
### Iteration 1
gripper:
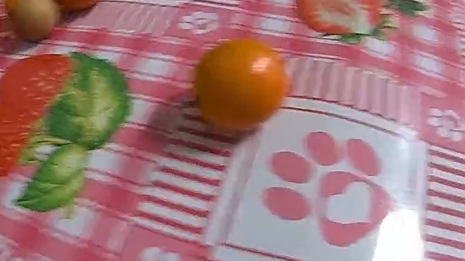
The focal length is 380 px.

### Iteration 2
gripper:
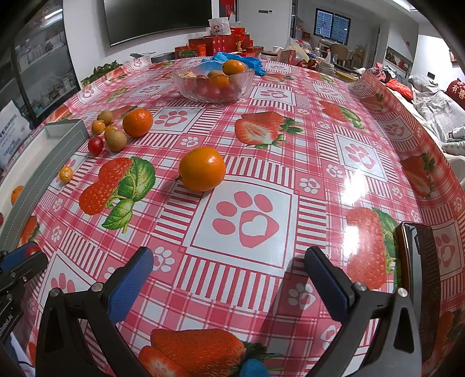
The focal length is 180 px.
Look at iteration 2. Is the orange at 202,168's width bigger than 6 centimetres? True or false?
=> false
